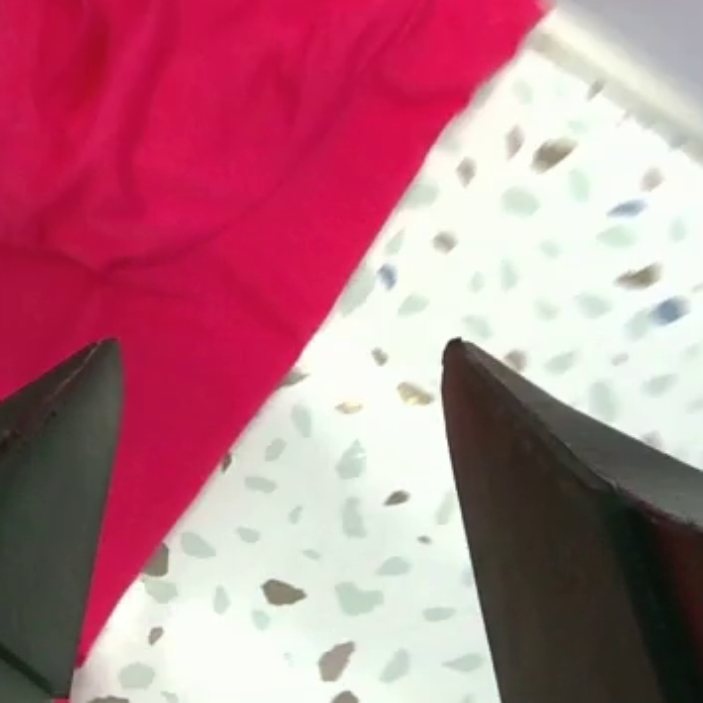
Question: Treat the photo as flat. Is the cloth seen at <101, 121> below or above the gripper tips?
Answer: above

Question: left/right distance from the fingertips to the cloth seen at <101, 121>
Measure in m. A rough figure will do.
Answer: 0.08 m to the left

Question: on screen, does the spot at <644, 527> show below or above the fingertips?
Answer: below

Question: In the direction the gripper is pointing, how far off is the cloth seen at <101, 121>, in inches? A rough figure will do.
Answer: 7 in

